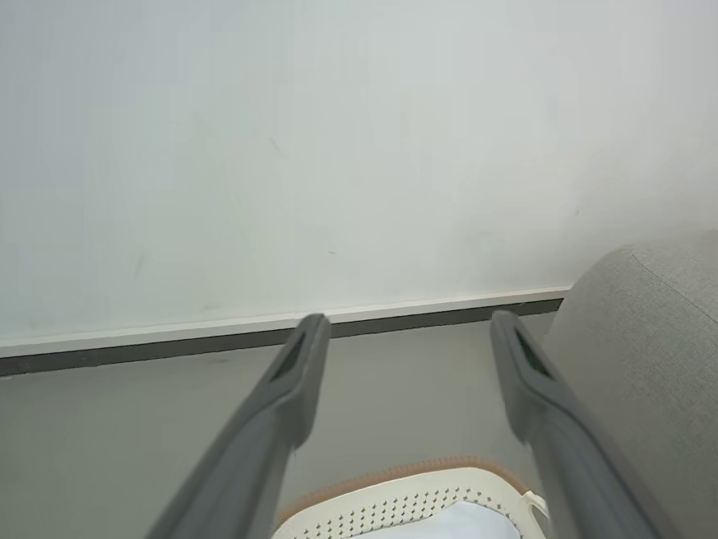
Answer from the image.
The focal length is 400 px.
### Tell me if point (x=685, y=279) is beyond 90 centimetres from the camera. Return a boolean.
False

